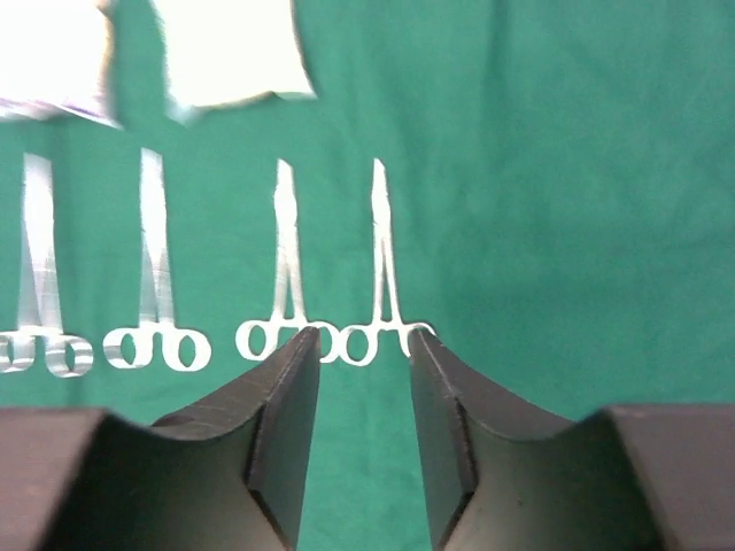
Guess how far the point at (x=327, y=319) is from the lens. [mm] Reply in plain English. Judging by eye, the point at (x=327, y=319) is 323 millimetres from the camera.
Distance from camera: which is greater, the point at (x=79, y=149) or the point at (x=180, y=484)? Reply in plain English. Measured from the camera, the farther of the point at (x=79, y=149) and the point at (x=180, y=484) is the point at (x=79, y=149).
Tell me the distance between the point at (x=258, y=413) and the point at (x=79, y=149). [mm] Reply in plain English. From the point at (x=258, y=413) to the point at (x=79, y=149) it is 328 millimetres.
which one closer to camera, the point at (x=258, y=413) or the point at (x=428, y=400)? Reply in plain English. Comparing the point at (x=258, y=413) and the point at (x=428, y=400), the smaller distance from the camera belongs to the point at (x=258, y=413).
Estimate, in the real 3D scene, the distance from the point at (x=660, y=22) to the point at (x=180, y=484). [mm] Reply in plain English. A string stretched from the point at (x=660, y=22) to the point at (x=180, y=484) would measure 371 millimetres.
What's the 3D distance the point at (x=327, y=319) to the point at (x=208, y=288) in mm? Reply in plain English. The 3D distance between the point at (x=327, y=319) and the point at (x=208, y=288) comes to 90 millimetres.
